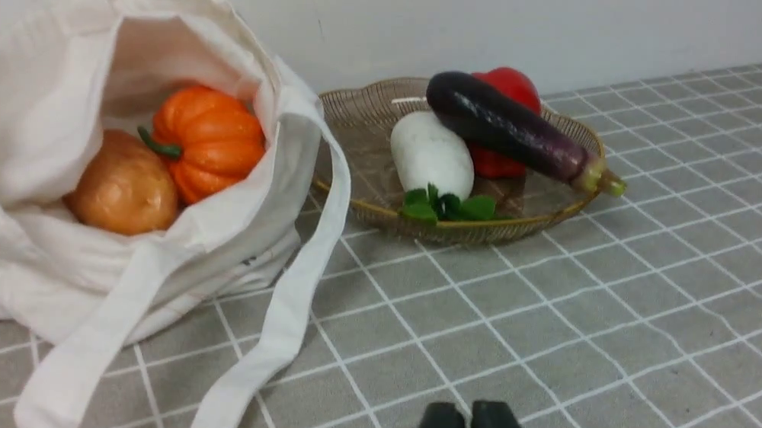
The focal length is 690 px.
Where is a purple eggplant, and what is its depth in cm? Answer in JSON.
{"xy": [506, 125], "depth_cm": 49.5}
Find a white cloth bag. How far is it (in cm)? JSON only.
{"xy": [33, 250], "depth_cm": 34.4}
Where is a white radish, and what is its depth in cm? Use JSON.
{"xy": [430, 151], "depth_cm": 48.8}
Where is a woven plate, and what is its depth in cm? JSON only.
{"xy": [353, 122], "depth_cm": 58.9}
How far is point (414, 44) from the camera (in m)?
0.61
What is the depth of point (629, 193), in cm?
57.6
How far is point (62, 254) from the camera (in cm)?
36.6
